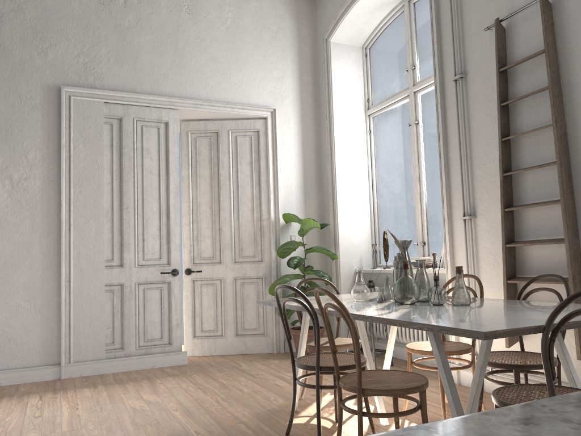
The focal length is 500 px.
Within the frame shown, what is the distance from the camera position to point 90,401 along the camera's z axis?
13.2ft

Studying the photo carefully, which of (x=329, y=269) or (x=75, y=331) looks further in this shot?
(x=329, y=269)

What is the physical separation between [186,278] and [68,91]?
239cm

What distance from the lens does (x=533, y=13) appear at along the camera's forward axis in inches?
139

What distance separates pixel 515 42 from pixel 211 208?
12.1 feet

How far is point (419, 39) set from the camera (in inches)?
214

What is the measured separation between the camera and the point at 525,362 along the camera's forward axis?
2.81 metres

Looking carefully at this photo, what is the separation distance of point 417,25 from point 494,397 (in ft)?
14.5

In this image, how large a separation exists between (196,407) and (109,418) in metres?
0.61

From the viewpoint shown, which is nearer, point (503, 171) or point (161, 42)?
point (503, 171)

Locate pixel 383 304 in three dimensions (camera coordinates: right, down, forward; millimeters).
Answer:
(554, 487, 3003)

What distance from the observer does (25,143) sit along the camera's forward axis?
498 cm

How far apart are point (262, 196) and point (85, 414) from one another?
10.3ft

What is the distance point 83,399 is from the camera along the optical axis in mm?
4076

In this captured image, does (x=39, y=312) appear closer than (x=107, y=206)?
Yes

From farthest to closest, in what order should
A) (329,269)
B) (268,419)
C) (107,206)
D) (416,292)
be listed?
(329,269) > (107,206) > (268,419) > (416,292)

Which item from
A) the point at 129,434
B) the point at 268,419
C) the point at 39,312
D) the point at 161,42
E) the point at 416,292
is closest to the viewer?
the point at 416,292

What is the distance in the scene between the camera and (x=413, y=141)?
5427 mm

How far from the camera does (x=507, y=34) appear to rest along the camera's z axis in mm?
3729

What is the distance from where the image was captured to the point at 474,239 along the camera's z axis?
158 inches

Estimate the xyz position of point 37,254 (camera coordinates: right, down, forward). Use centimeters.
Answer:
(-248, 32, 494)

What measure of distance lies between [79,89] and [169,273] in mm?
2125

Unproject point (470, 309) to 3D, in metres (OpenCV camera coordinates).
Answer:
(0.89, 0.43, 2.50)
